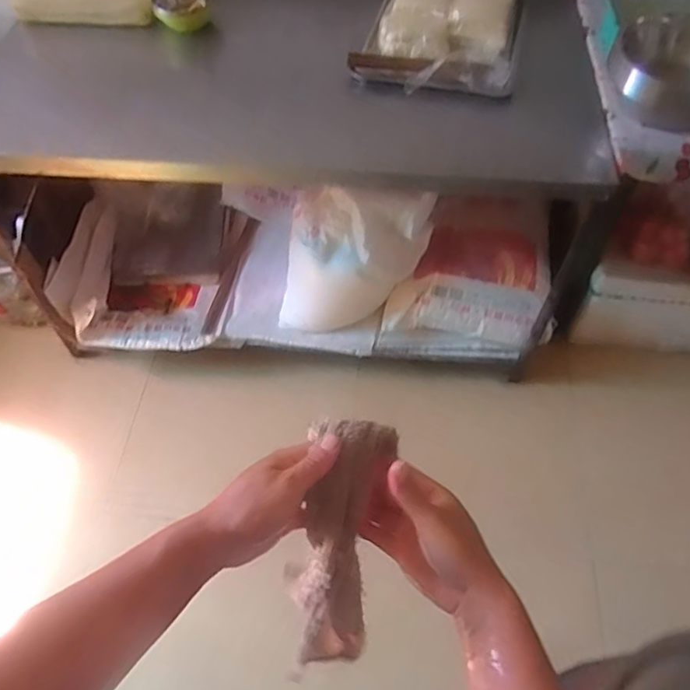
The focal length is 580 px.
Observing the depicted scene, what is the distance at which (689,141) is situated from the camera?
1.067 metres

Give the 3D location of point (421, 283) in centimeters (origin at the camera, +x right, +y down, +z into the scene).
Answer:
(18.8, -15.1, 142.7)

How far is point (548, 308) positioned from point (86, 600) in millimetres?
1147

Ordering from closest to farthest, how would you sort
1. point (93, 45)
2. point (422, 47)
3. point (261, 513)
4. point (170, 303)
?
point (261, 513)
point (422, 47)
point (93, 45)
point (170, 303)

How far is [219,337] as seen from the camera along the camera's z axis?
5.161 feet

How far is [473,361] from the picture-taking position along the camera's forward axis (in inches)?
61.30

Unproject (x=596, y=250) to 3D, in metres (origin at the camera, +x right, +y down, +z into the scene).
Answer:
(0.624, -0.234, 1.441)

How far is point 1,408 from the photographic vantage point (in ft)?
6.088

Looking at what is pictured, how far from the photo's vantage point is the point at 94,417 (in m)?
1.668

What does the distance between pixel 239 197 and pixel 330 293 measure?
567 mm

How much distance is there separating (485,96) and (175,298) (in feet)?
3.211

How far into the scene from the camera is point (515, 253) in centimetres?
149.4

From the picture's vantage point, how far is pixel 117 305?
1644 mm

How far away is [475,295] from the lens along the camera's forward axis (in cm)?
143.9

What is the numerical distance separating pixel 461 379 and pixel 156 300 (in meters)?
0.889

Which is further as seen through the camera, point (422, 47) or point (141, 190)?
point (141, 190)

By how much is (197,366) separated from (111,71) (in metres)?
0.770

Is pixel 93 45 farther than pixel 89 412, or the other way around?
pixel 89 412

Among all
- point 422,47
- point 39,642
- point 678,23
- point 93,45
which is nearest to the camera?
point 39,642

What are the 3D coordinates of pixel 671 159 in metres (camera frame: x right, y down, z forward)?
(0.591, -0.335, 1.050)

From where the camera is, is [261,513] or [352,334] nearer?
[261,513]

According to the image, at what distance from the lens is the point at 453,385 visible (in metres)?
1.631

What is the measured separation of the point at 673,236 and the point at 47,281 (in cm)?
159.0
